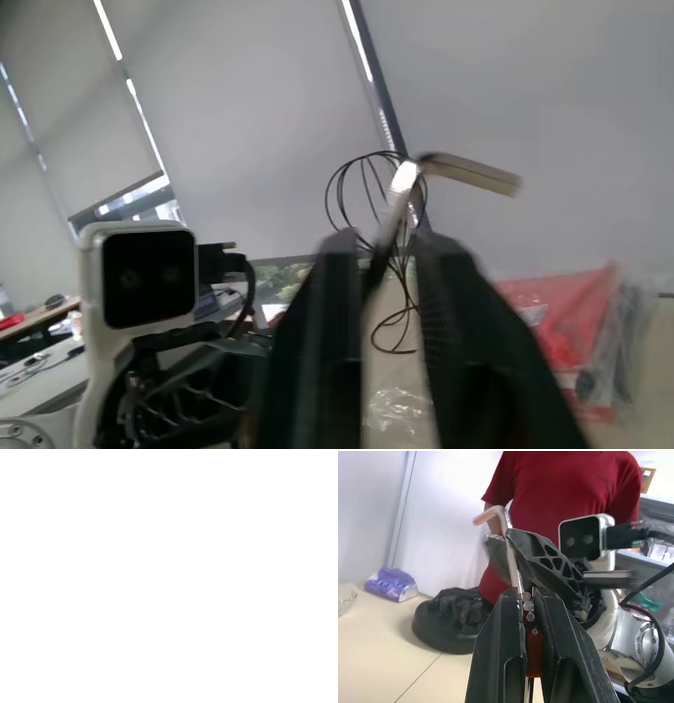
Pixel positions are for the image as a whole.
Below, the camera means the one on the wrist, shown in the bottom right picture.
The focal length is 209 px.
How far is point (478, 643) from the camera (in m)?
0.07
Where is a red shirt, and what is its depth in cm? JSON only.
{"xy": [563, 492], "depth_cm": 57.3}
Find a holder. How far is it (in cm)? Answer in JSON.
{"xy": [533, 646], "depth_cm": 7.1}
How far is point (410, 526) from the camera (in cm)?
92.1
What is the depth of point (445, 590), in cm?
58.7
